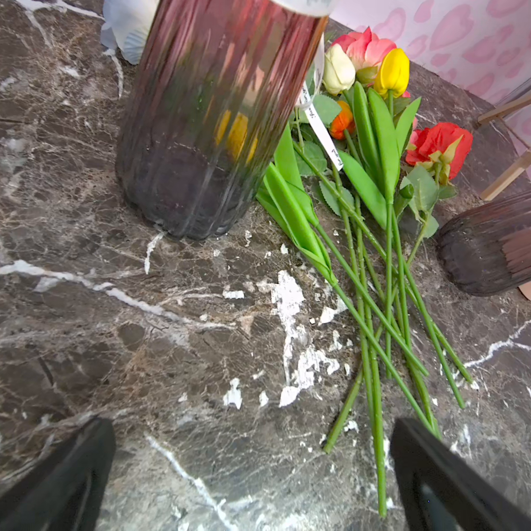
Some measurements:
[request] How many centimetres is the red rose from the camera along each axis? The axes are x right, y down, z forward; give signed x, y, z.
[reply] (24.3, -15.6, 39.5)
